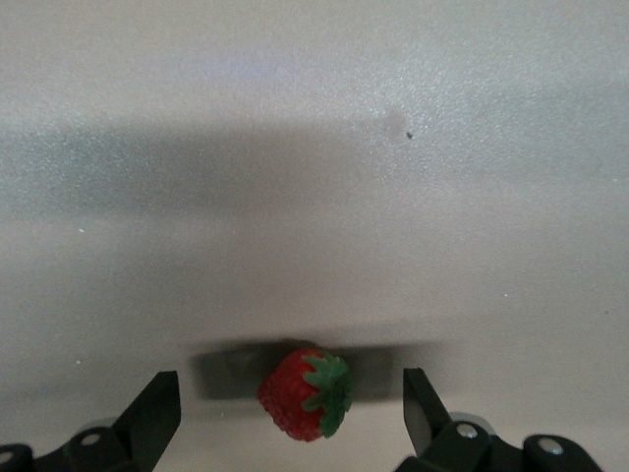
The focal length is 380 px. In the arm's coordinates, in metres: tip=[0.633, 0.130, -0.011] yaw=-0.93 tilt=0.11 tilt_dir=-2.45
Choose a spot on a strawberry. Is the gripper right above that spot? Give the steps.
Strawberry: pixel (305, 395)
Where the gripper would land: (291, 376)
Error right in the image ≈ 0.006 m
Error up in the image ≈ 0.008 m (as if seen from straight overhead; perspective puts the point's pixel below the landing spot)
Image right, in the arm's axes = (cos(yaw), sin(yaw)) = (cos(-0.93), sin(-0.93)) = (0.598, -0.802)
Image up, in the arm's axes = (-sin(yaw), cos(yaw)) = (0.802, 0.598)
Move = error right · image right + error up · image up = 0.006 · (0.598, -0.802) + 0.008 · (0.802, 0.598) = (0.010, 0.000) m
New position = tip + move = (0.633, 0.130) + (0.010, 0.000) = (0.643, 0.130) m
Length of the move = √(0.010² + 0.000²) = 0.010 m
Lined up (within 0.02 m)? 0.010 < 0.02, so yes
